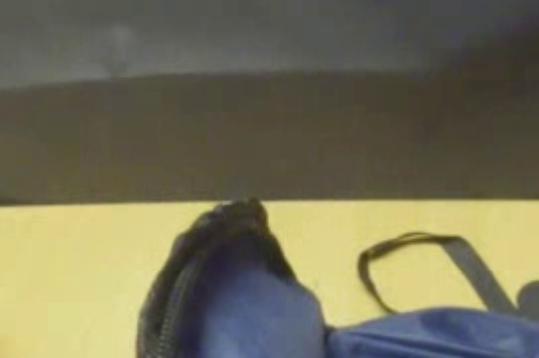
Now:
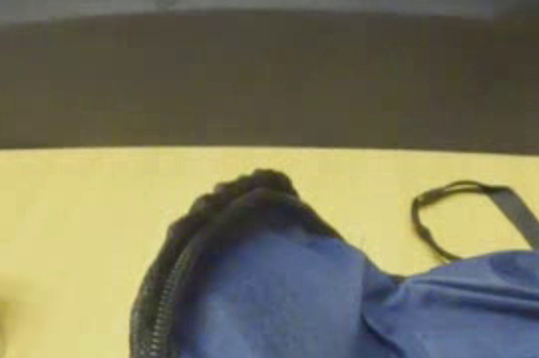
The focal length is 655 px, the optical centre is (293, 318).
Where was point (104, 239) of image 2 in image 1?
[73, 300]
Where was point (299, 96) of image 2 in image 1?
[251, 154]
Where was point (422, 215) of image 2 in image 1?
[370, 268]
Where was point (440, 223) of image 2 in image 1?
[387, 276]
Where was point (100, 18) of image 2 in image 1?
[60, 84]
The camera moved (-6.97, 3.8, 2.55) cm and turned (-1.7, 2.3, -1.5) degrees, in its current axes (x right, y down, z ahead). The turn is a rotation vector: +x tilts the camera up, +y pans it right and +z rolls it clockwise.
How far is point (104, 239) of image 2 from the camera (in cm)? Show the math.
In image 1: (73, 300)
Lens distortion: too large to triangulate
Depth by eye ≈ 62.4 cm
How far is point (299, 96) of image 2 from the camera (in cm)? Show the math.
In image 1: (251, 154)
Lens distortion: too large to triangulate
Depth by eye ≈ 63.7 cm
